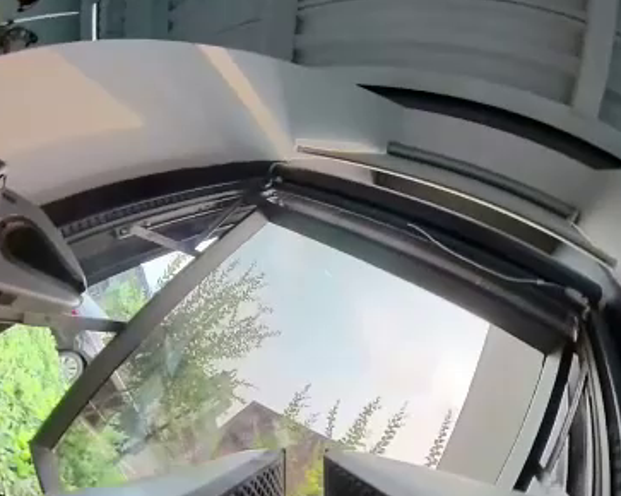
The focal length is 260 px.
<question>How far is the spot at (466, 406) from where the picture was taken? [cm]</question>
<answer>29.2 cm</answer>
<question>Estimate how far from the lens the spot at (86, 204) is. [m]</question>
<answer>0.350 m</answer>
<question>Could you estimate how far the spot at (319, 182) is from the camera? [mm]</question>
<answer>569 mm</answer>
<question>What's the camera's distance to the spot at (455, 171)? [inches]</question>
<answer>37.1 in</answer>
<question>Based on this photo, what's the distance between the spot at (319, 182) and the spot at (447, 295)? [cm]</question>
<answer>34.2 cm</answer>
